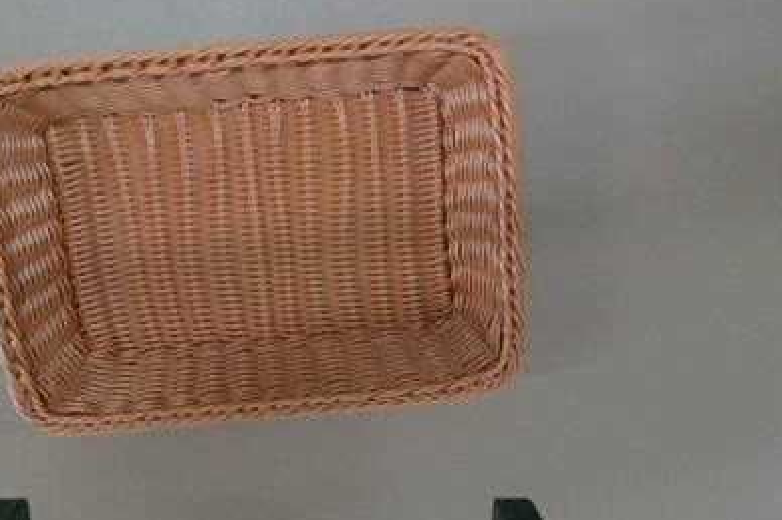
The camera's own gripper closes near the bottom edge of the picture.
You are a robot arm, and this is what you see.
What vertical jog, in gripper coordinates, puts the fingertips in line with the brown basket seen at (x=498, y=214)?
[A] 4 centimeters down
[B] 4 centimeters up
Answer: B
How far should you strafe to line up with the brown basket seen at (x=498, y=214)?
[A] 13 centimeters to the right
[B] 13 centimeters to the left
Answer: A
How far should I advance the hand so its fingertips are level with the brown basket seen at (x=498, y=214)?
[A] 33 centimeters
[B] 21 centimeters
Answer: A
